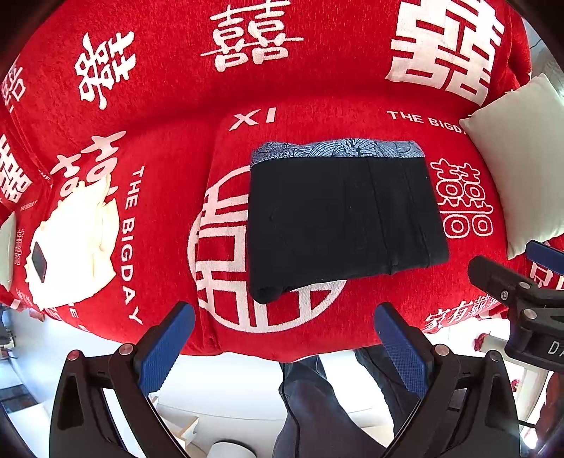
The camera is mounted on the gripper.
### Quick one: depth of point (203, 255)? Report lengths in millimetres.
336

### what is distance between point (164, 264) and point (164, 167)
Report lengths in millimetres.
193

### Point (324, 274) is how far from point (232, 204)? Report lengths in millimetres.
202

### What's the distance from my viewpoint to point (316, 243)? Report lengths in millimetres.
245

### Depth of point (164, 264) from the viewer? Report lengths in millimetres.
330

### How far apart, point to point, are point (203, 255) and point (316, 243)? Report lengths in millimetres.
190

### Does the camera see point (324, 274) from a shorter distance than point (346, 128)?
yes

